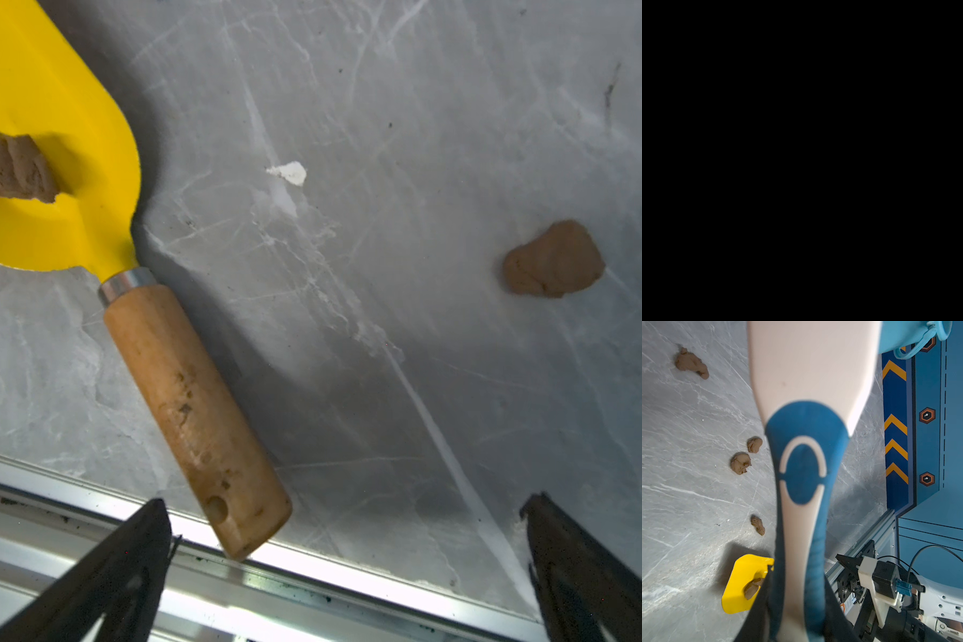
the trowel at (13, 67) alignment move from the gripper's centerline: 11.1 cm left and 10.2 cm up
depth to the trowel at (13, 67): 11.7 cm
